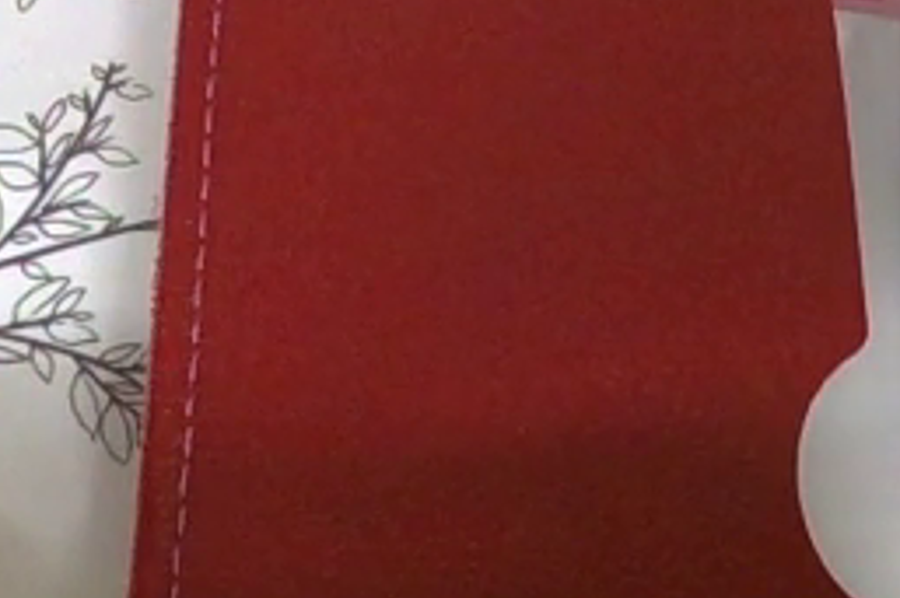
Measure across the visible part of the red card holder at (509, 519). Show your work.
Physical size ≈ 5.1 cm
Edge pixels: (145, 459), (796, 459)
Size in the image = 796 − 145 = 651 px
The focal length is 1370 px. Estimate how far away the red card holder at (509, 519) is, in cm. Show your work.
Depth = focal length × physical size ÷ size in the image = 1370 × 5.1 ÷ 651 = 10.7 cm
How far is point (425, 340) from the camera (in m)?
0.107
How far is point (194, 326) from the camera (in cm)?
10.6
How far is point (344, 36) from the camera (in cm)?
11.5
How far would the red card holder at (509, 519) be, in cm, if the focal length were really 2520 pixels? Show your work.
Depth = focal length × physical size ÷ size in the image = 2520 × 5.1 ÷ 651 = 19.7 cm
